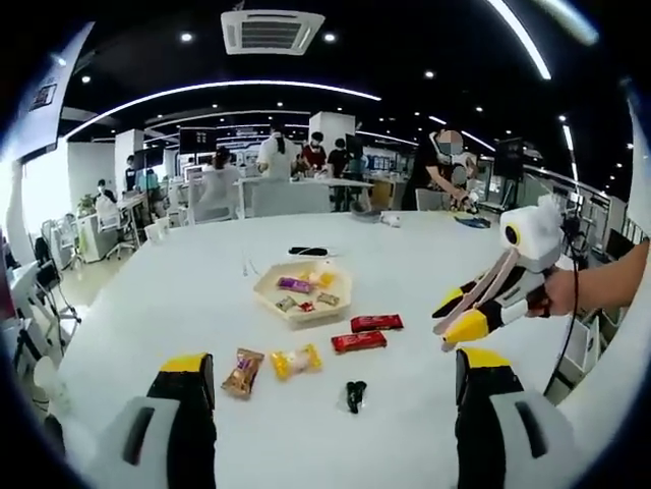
What's the range from the camera to the yellow snack located at (295, 360) (metres)? Answer in a sentence.
The yellow snack located at (295, 360) lies at roughly 0.279 metres from the camera.
Work out how far the yellow snack located at (295, 360) is from the brown packet located at (243, 372). Report lengths in metres. Answer in a sentence.
The brown packet located at (243, 372) lies at a distance from the yellow snack located at (295, 360) of about 0.077 metres.
How far does the beige hexagonal tray located at (273, 281) lie from the point of view of this shot (metres)? Answer in a sentence.
The beige hexagonal tray located at (273, 281) is at a depth of 0.476 metres.
